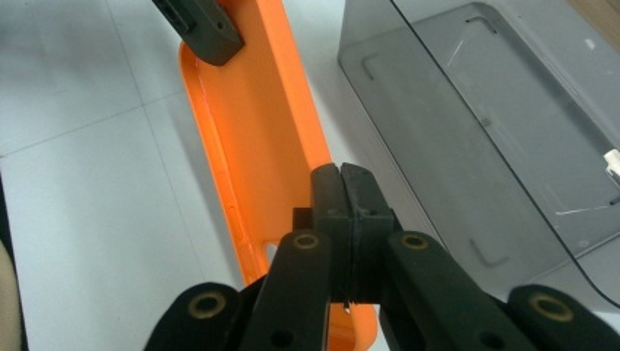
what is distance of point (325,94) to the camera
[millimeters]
About 258 millimeters.

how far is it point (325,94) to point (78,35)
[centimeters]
Around 21.7 centimeters, point to point.

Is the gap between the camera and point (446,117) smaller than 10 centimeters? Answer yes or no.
no

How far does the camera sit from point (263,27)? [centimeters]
The depth is 11.8 centimeters.

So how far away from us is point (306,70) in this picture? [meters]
Approximately 0.265 meters.

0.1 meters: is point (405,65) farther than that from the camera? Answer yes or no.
yes

